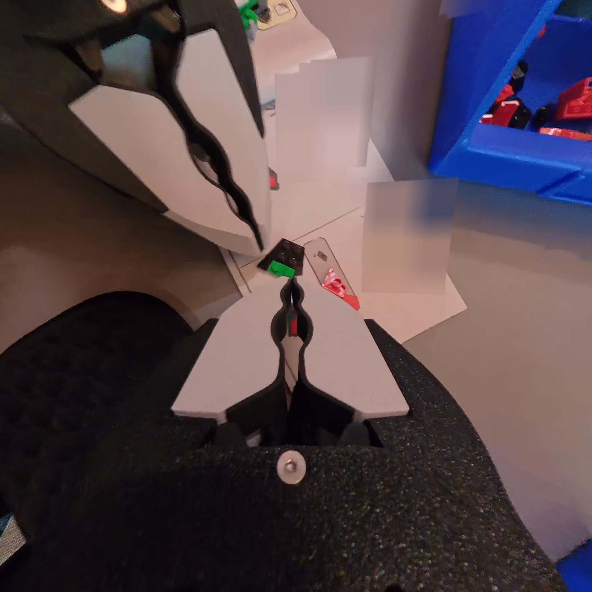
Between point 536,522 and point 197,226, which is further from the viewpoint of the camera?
point 536,522

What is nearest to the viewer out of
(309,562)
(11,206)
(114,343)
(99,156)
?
(309,562)

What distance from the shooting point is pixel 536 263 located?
0.169 metres

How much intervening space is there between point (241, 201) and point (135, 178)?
1.87 inches

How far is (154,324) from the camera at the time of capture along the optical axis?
0.146 meters

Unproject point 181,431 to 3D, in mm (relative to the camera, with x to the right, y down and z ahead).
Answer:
(-28, 33, 60)

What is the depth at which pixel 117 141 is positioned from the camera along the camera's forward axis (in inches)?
3.47

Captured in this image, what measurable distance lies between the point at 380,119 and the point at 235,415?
0.204 m

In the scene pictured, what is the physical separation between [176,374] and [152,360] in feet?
0.271

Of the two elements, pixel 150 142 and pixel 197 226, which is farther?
pixel 197 226

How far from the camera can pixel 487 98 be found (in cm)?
10.2

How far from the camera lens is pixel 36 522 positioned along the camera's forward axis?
13.1cm

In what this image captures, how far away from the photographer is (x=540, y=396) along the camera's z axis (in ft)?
0.534

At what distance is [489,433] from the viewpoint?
0.160 m

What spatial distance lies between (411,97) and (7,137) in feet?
0.907

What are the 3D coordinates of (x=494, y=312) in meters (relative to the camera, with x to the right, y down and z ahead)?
(0.133, 0.011, 0.166)

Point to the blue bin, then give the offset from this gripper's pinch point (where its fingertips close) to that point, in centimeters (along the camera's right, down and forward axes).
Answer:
[512,154], offset (10.7, -6.0, -2.3)

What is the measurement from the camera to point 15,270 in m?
0.160
